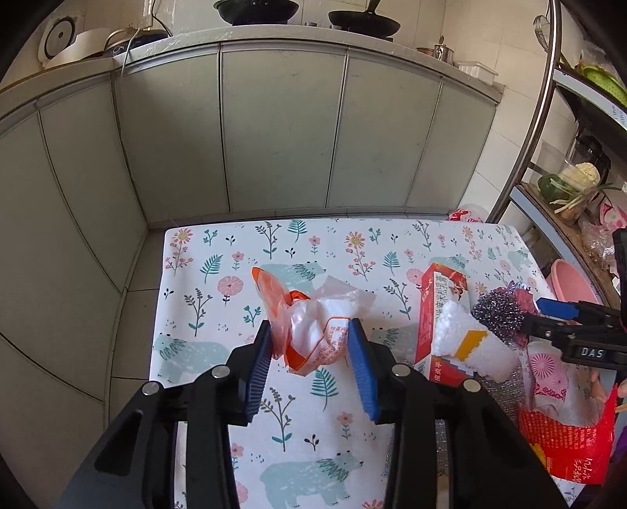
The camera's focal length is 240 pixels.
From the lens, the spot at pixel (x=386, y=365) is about 7.9 cm away.
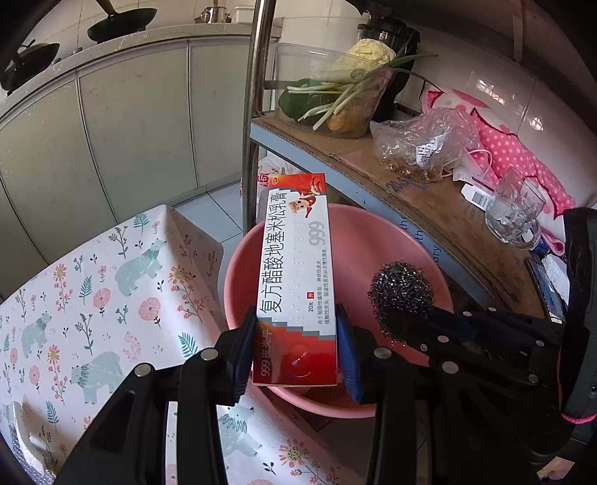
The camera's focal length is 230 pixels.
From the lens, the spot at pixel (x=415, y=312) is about 13.8 cm away.
